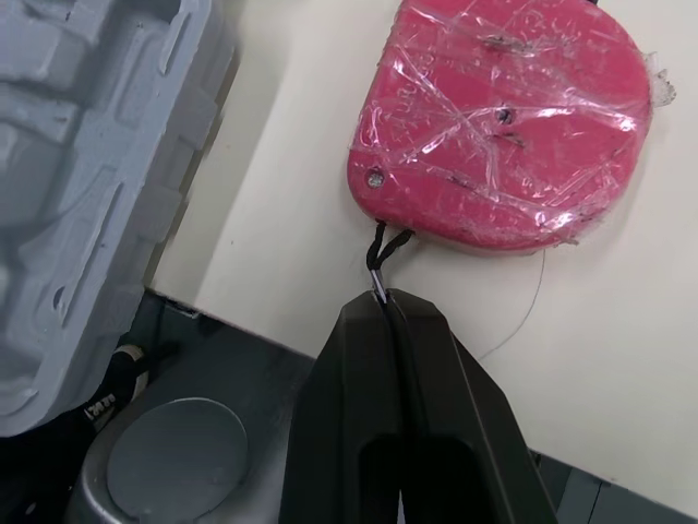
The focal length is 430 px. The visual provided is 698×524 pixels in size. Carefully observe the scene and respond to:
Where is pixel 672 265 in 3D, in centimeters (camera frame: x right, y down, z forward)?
(7.2, 0.0, 9.4)

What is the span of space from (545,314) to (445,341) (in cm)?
3.8

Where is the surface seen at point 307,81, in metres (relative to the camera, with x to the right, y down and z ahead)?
(-0.011, -0.047, 0.108)

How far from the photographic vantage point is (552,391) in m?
0.095

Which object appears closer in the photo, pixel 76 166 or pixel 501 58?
pixel 501 58

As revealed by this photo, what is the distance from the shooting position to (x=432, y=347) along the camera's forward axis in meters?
0.070

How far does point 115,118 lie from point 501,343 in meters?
0.115

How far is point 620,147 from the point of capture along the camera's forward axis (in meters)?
0.089

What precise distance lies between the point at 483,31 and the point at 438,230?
4.7 cm

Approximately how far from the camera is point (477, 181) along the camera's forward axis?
3.57 inches

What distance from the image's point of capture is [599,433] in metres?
0.093

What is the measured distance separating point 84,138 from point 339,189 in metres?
0.071

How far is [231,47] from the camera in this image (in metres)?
0.105

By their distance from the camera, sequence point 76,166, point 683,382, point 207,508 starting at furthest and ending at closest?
point 207,508
point 76,166
point 683,382

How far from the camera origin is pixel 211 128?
0.373 ft

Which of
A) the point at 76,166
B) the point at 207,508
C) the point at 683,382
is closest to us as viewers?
the point at 683,382

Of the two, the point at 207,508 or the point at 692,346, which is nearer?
the point at 692,346

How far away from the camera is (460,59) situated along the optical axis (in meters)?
0.094

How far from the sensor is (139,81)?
0.114 meters

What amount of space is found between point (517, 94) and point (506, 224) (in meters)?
0.029

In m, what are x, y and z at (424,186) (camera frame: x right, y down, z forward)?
(0.016, -0.017, 0.092)
